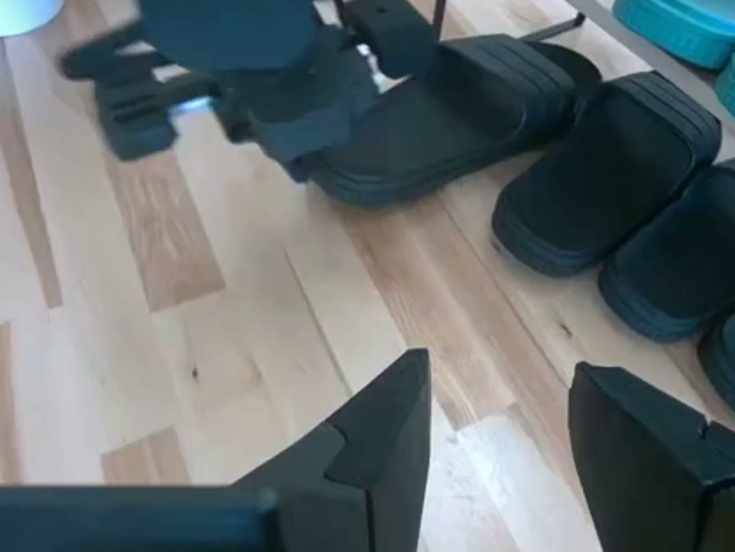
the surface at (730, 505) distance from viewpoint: 5.0 cm
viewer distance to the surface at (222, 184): 42.7 cm
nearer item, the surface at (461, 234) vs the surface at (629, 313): the surface at (629, 313)
